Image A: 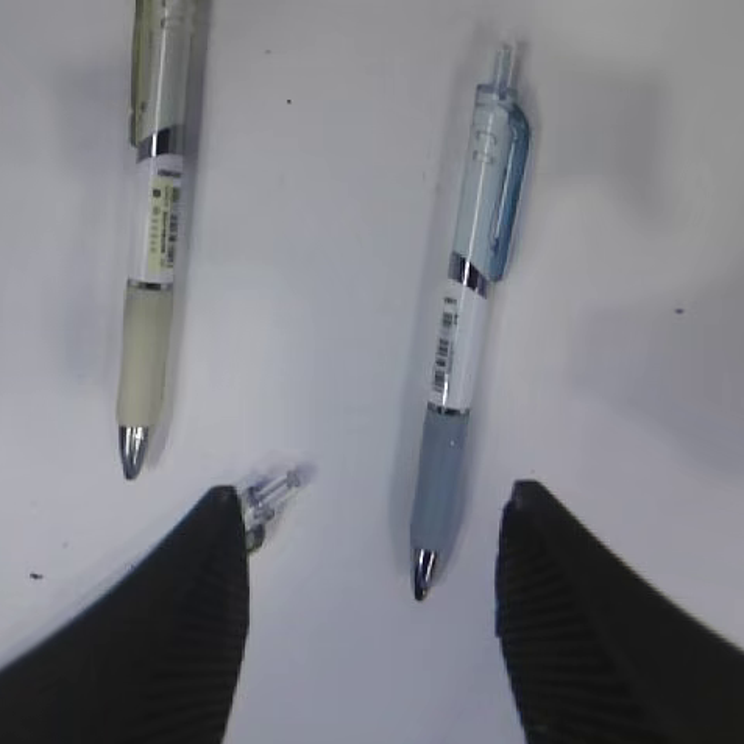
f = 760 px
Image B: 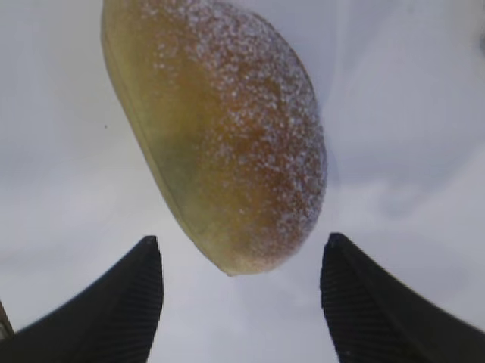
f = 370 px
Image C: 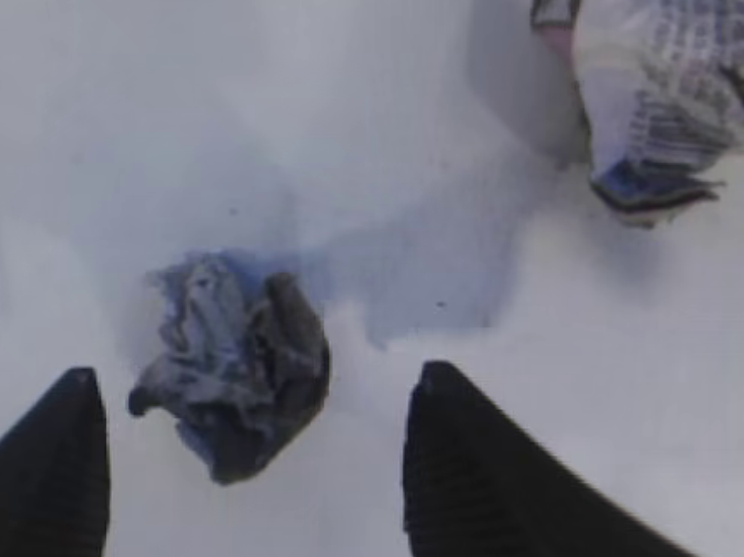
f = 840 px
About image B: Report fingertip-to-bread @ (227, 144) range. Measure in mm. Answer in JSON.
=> {"answer_mm": 36}
